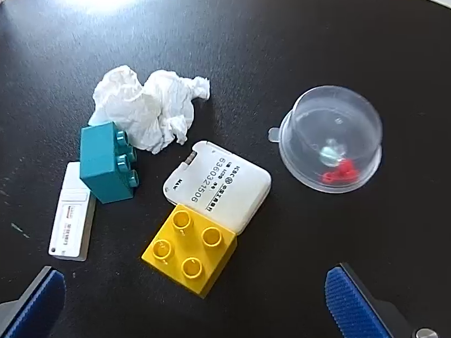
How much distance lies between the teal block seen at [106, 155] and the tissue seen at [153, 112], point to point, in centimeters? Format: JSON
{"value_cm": 3.7}
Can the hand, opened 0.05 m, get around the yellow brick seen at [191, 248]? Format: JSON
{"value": true}
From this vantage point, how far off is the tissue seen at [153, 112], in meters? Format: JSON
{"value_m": 0.173}
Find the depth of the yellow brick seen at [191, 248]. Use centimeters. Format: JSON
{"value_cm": 13.9}
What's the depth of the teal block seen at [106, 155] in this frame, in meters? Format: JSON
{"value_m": 0.155}
